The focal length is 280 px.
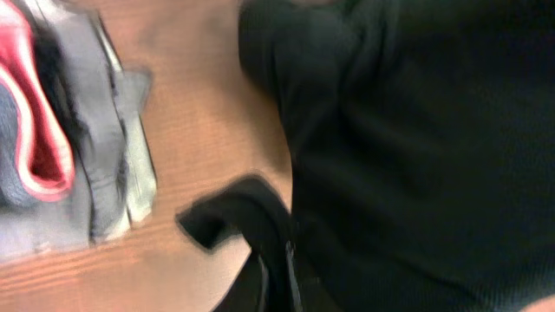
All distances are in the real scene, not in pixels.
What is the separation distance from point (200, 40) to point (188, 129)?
11.2 centimetres

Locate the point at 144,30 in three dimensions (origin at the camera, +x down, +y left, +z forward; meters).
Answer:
(-0.155, 0.168, 0.346)

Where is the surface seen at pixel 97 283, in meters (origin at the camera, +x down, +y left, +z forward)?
(0.150, 0.214, 0.326)

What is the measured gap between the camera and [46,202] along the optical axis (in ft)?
0.88

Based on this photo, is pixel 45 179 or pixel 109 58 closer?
pixel 45 179

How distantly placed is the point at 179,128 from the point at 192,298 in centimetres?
20.1

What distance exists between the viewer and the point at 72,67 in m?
0.31

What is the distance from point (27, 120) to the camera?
0.797ft

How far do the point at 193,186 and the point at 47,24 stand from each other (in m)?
0.24

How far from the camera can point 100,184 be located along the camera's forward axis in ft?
0.95

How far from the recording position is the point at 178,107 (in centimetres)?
34.1

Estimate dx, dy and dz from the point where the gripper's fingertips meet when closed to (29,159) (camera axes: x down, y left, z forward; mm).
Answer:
(-31, 215, 144)

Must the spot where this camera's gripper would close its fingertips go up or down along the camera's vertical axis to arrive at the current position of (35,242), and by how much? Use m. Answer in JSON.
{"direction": "down", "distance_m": 0.050}

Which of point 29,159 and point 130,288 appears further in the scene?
point 130,288

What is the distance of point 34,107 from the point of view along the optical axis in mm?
253

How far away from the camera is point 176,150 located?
1.109ft

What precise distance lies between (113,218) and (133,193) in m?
0.03

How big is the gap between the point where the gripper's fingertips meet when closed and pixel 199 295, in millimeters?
282

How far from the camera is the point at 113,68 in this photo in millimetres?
330

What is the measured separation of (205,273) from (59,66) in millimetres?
284

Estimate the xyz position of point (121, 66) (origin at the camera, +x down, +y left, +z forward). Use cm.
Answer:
(-11.0, 19.4, 34.2)

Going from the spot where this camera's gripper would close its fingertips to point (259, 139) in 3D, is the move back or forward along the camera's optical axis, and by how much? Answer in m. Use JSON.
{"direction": "forward", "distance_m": 0.246}

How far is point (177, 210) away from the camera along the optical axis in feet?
1.09

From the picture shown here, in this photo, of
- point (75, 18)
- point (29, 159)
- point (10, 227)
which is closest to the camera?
point (29, 159)

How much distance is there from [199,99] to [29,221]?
0.682 feet

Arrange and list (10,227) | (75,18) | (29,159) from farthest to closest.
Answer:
(75,18), (10,227), (29,159)
